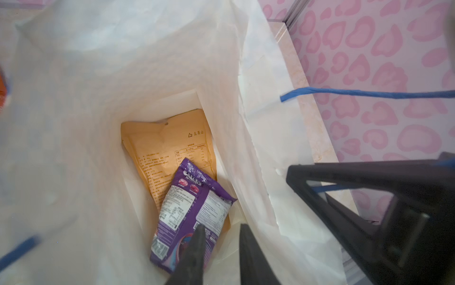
If the photo were read like a map with north at the top, which of the purple snack packet at (x=192, y=205) or the larger tan packet at (x=167, y=148) would be further south?
A: the larger tan packet
B: the purple snack packet
Answer:
B
From the wrist camera's view, which side of the larger tan packet at (x=167, y=148) faces away from the gripper: right or left?
A: right
B: left
Answer:
B
